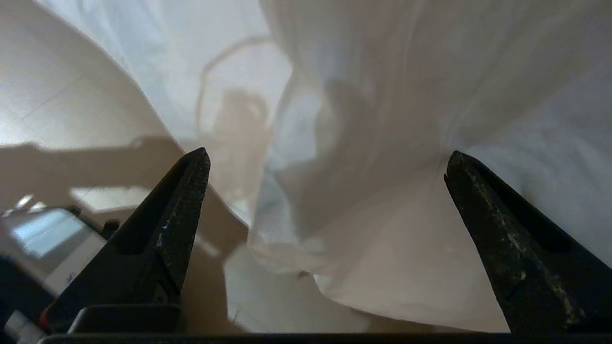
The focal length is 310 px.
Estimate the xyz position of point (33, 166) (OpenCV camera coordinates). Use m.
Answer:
(-0.715, -0.020, 0.803)

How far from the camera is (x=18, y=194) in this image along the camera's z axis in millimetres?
778

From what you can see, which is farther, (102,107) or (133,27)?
(102,107)

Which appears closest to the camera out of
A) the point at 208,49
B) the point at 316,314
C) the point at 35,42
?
the point at 208,49

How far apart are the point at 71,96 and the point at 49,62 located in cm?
13.7

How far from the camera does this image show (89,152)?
827 millimetres

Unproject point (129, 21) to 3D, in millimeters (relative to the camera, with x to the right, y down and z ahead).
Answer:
(-210, -182, 364)

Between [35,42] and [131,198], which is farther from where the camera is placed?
[35,42]

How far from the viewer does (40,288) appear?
0.489m

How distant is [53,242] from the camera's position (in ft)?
1.705

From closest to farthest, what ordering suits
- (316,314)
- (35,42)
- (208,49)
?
(208,49) < (316,314) < (35,42)

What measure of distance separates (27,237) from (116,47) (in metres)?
0.369

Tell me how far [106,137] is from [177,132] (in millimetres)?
550

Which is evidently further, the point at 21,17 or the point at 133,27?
the point at 21,17

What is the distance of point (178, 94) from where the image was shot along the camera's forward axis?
15.23 inches

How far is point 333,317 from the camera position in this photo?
0.797 m

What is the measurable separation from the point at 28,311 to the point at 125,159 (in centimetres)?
43.9

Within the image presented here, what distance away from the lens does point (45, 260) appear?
19.88 inches

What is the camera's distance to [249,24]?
316 millimetres

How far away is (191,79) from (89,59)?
0.780 meters

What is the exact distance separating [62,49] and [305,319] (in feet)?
3.427

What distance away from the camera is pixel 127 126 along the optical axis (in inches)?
33.78

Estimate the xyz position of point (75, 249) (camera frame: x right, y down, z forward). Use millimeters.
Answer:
(-393, 128, 523)
